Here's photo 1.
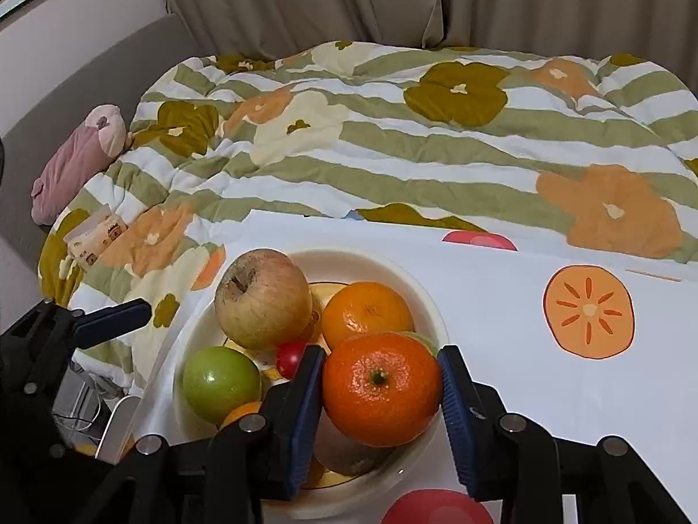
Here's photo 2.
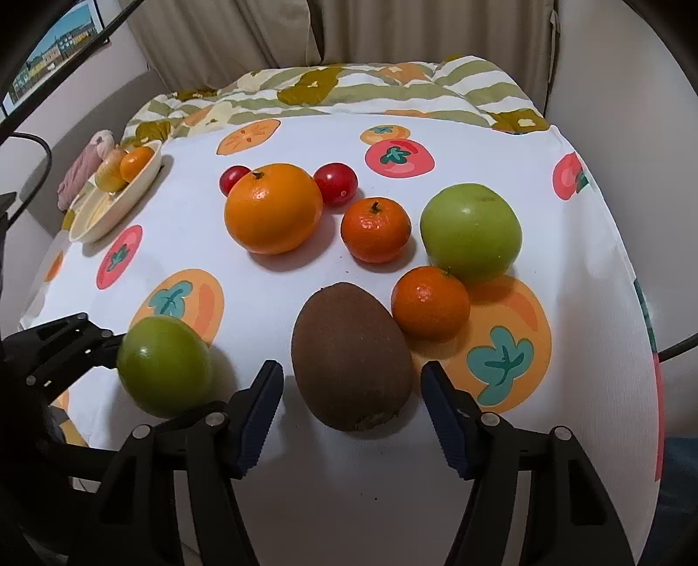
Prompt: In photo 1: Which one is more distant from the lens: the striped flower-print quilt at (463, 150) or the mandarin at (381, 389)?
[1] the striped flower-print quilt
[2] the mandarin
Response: 1

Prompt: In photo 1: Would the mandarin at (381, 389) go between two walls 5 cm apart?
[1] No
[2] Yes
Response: 2

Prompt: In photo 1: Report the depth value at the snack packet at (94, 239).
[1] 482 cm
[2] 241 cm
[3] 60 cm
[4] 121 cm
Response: 3

